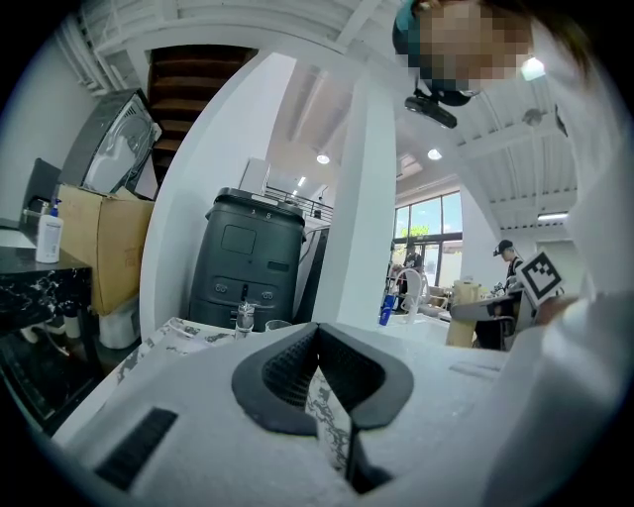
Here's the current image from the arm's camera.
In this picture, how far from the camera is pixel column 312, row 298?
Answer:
approximately 100.4 centimetres
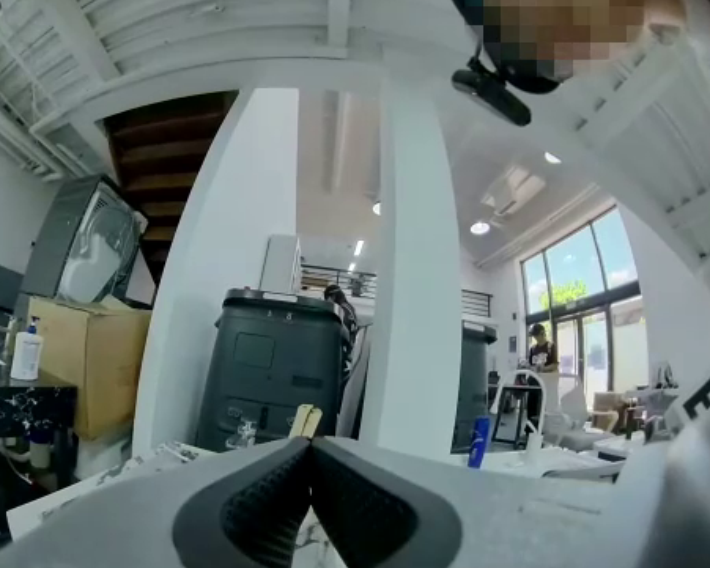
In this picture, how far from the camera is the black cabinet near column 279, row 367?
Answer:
approximately 82.0 centimetres
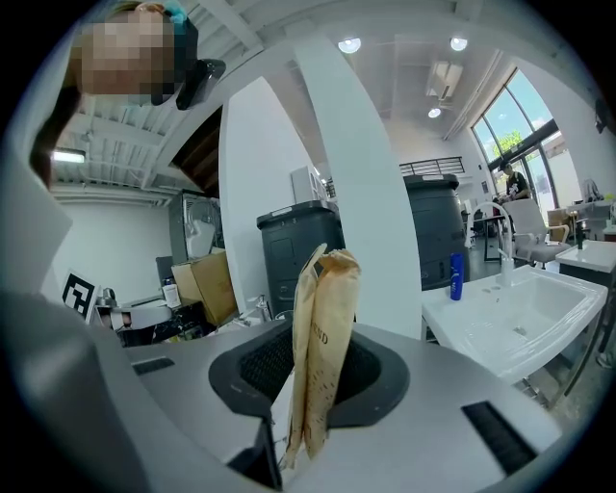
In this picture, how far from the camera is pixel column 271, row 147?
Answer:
approximately 159.7 centimetres
